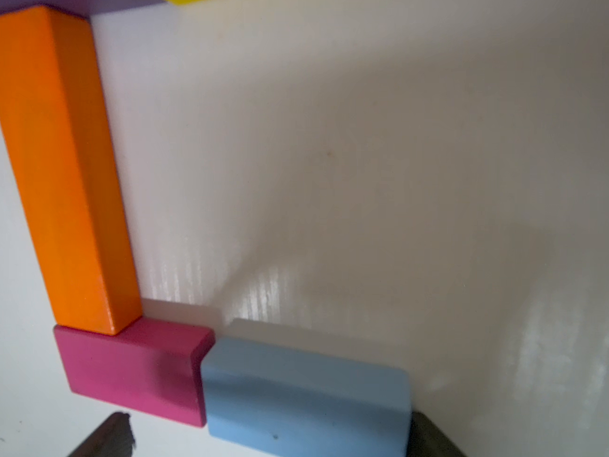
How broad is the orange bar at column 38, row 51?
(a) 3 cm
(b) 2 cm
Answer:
(a) 3 cm
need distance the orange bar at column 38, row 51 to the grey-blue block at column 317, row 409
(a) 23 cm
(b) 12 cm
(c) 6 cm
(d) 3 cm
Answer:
(b) 12 cm
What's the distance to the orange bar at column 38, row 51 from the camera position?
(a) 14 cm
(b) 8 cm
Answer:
(b) 8 cm
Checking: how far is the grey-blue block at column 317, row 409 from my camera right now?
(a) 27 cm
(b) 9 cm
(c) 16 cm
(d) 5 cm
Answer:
(b) 9 cm
